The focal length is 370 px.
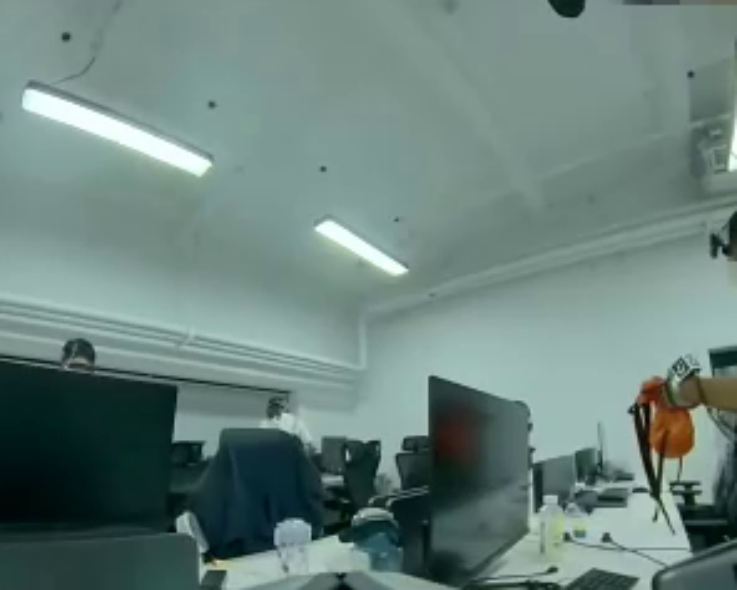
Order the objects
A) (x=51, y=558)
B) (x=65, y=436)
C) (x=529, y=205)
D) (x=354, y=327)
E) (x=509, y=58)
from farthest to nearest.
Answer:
(x=354, y=327), (x=529, y=205), (x=509, y=58), (x=65, y=436), (x=51, y=558)

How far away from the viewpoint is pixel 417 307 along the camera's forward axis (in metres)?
4.401

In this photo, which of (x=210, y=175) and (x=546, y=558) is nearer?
(x=546, y=558)

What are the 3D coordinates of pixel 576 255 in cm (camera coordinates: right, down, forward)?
(190.5, -41.8, 334.8)

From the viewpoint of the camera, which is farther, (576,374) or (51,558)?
(576,374)

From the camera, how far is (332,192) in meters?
3.402

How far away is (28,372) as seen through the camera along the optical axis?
1.252 ft

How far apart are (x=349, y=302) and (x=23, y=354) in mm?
3557

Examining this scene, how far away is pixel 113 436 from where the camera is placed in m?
0.454

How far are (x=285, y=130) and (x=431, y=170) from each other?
49.71 inches

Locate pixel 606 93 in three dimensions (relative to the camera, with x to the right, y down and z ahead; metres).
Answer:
(1.711, -1.516, 2.481)

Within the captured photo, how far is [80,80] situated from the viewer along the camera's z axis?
200.2 cm

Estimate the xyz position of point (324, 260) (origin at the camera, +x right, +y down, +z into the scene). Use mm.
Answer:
(-484, -400, 4268)

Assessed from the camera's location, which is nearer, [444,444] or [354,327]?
[444,444]

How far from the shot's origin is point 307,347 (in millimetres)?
4039

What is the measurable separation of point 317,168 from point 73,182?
2071mm

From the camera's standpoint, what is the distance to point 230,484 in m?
1.063

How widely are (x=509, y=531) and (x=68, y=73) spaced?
314.9 centimetres

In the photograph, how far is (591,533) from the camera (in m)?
0.968

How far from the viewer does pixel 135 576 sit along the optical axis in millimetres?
288

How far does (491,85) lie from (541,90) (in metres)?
0.367

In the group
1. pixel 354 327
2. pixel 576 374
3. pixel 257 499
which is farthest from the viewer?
pixel 354 327

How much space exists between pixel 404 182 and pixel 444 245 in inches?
43.02
